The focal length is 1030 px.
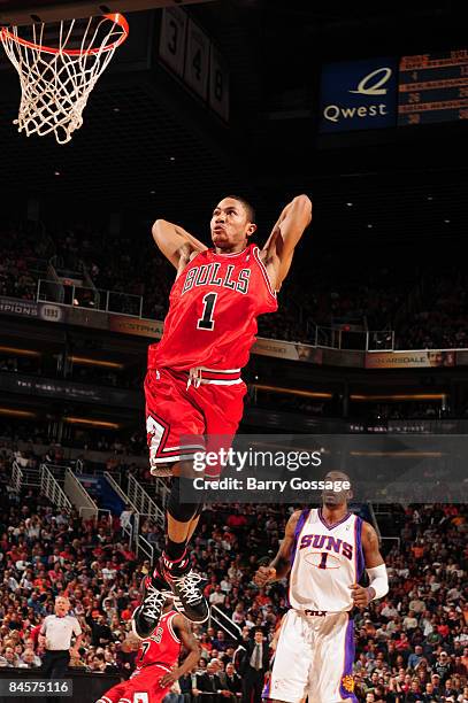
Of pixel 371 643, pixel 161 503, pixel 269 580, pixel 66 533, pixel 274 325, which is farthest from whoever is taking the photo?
pixel 274 325

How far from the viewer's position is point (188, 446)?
602cm

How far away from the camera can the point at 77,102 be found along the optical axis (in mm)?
9039

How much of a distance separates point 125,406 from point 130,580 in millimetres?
9412

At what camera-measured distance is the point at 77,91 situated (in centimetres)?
893

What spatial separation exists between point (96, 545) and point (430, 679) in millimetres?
8808

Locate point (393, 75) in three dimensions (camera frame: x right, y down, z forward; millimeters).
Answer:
(3784, -6548, 24328)

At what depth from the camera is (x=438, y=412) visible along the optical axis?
102 ft

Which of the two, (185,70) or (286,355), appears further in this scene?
(286,355)

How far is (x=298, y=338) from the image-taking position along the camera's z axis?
32.0 metres

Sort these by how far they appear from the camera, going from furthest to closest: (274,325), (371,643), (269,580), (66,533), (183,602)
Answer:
(274,325)
(66,533)
(371,643)
(269,580)
(183,602)

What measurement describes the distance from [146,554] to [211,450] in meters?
17.8

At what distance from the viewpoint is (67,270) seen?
3047 cm

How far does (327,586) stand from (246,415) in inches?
884

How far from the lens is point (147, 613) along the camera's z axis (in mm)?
6250

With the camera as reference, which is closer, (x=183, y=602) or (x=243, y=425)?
(x=183, y=602)

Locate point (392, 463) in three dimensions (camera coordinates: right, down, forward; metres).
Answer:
(3.88, 2.74, 25.12)

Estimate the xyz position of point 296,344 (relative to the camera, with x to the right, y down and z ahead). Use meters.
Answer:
(1.91, -0.23, 31.66)

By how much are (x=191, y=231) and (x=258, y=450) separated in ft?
29.6

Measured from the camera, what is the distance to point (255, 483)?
80.2 feet

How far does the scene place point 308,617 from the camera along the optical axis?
26.6 feet

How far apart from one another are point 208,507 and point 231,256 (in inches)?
728

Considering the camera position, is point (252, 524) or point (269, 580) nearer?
point (269, 580)
